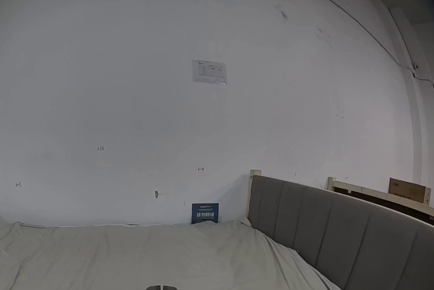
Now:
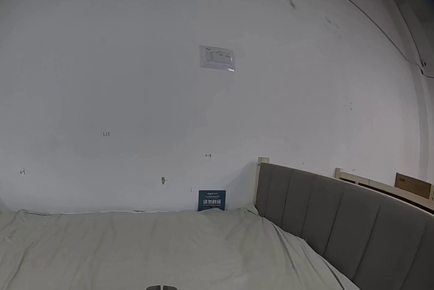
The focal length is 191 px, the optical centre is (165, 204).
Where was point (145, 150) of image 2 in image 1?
[138, 164]
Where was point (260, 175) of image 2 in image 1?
[252, 188]
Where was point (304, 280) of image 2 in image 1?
out of view
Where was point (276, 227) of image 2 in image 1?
[268, 239]
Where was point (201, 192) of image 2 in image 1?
[194, 205]
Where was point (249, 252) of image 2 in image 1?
[241, 264]
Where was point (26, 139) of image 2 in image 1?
[22, 152]
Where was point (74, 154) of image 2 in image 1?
[69, 168]
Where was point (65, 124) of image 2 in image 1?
[60, 138]
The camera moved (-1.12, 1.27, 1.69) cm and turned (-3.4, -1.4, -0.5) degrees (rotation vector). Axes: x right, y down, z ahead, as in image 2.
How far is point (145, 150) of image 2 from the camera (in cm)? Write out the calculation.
Match in image 1: (138, 164)
Lens distortion: small
With the camera's turn undone = (138, 164) rotated by (3.4, 1.4, 0.5) degrees = (143, 152)
Disparity in x = 143 - 145 = -2 px, too small to triangulate
Depth ~ 110.3 cm
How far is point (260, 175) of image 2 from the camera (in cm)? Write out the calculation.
Match in image 1: (252, 188)
Lens distortion: too large to triangulate
Depth ~ 105.6 cm
